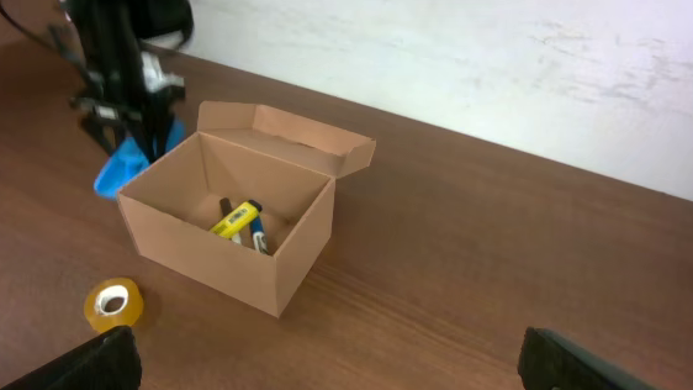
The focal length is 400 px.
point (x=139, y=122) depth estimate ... 45.7 cm
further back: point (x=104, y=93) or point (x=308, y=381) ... Point (x=104, y=93)
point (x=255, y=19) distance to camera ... 76.8 cm
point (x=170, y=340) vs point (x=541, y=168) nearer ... Point (x=170, y=340)
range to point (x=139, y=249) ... 46.3 cm
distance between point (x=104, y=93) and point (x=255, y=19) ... 40.4 cm
